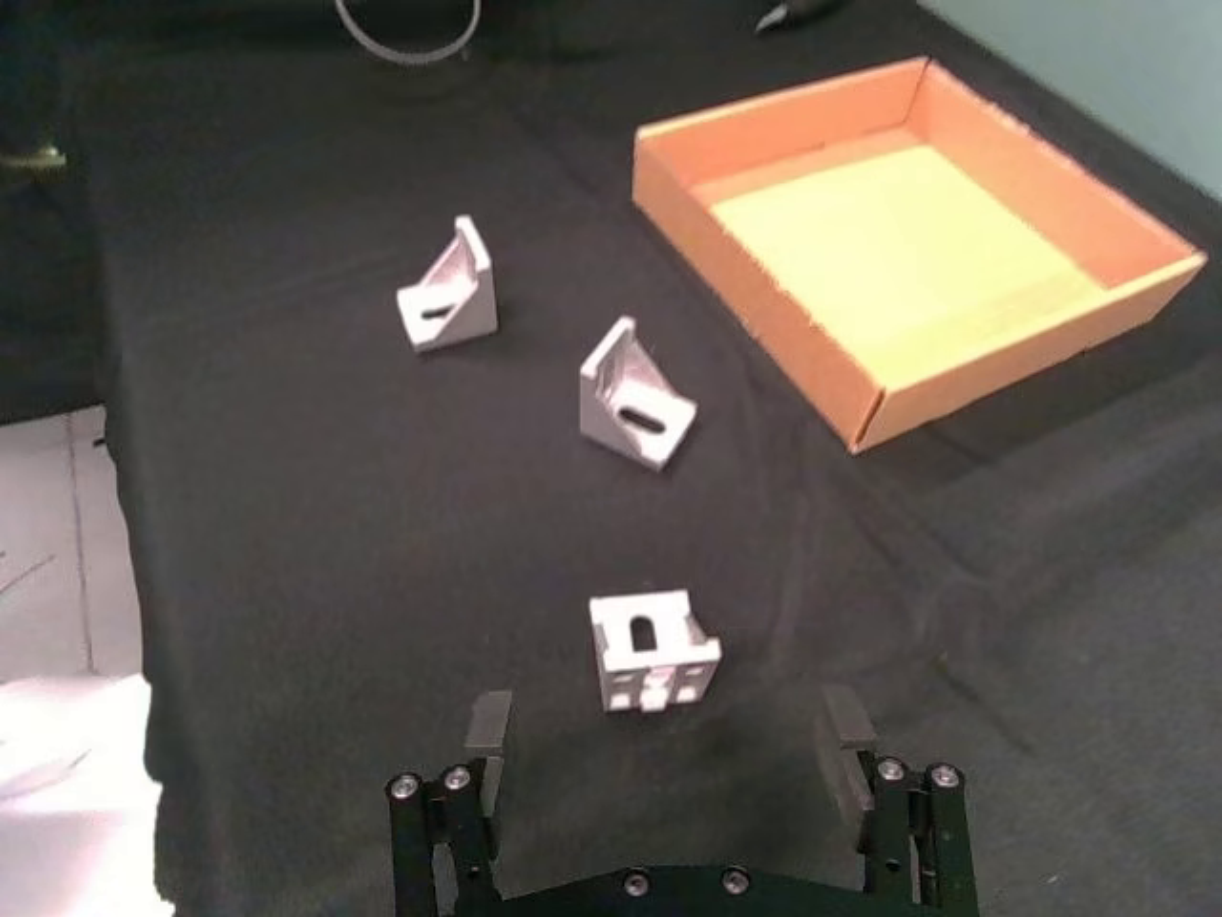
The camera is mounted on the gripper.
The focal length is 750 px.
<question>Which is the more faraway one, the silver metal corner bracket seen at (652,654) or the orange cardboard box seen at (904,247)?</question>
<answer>The orange cardboard box sits farther back.</answer>
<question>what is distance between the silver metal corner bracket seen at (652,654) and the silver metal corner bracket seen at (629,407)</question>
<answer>That's roughly 130 mm.</answer>
